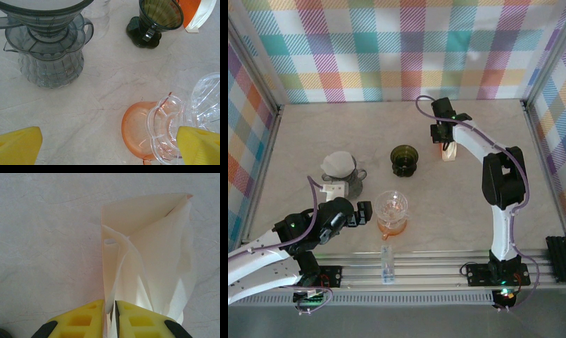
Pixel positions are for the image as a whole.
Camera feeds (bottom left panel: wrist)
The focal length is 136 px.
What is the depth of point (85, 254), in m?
0.181
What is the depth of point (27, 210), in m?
0.185
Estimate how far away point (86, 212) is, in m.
0.187
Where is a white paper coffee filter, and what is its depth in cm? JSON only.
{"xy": [151, 252], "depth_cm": 18.4}
